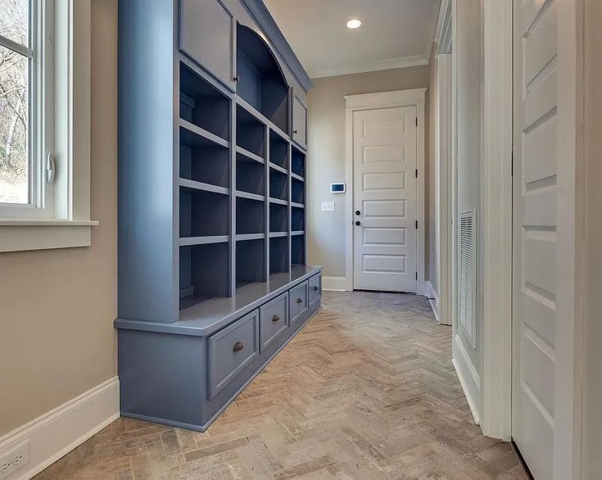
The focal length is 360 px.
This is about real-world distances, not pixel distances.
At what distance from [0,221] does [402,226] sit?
398cm

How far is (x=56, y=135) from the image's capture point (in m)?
1.37

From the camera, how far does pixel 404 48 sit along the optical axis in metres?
4.04

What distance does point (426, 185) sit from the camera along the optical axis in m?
4.34

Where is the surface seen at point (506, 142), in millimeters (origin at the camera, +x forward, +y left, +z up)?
(1405, -804, 380)

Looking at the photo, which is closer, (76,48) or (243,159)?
(76,48)

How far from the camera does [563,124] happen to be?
0.88 metres

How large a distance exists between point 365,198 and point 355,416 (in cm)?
327

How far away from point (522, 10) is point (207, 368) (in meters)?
1.83

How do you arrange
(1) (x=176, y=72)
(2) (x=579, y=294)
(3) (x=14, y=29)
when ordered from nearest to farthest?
(2) (x=579, y=294)
(3) (x=14, y=29)
(1) (x=176, y=72)

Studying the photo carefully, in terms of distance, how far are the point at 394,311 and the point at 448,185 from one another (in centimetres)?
130

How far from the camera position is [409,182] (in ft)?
14.4

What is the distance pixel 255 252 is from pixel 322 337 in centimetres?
81

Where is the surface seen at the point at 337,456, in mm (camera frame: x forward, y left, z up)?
(1318, -132, -795)

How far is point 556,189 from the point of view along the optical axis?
0.97 meters

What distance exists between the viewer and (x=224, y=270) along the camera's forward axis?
82.7 inches

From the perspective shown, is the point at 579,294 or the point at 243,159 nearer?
the point at 579,294

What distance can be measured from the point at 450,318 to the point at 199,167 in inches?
92.9

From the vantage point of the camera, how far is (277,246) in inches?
130

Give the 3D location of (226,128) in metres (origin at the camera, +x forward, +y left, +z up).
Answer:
(2.08, 0.43, 0.65)

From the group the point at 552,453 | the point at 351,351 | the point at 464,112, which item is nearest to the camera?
the point at 552,453

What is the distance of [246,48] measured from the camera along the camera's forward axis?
262 centimetres

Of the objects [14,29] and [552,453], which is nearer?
[552,453]
